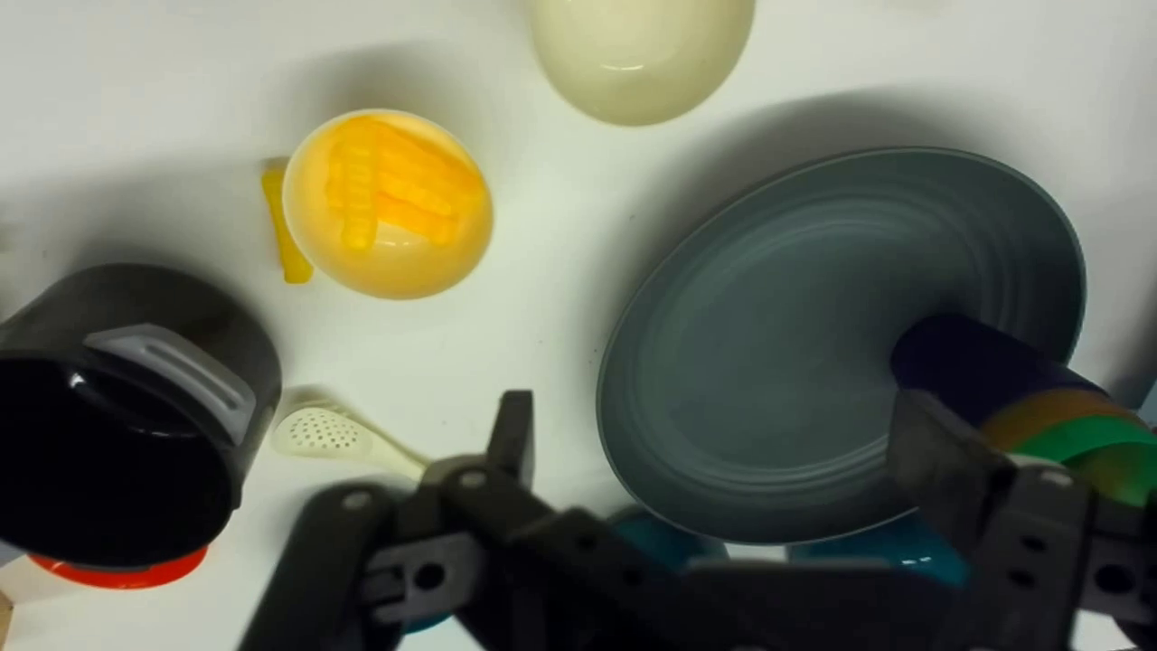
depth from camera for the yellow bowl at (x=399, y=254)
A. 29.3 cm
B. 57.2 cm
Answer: A
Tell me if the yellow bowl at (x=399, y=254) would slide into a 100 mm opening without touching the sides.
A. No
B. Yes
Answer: B
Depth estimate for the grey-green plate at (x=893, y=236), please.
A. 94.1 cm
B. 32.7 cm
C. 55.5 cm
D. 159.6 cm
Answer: B
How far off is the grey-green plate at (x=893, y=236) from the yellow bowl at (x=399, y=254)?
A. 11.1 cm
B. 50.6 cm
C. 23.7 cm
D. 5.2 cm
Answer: C
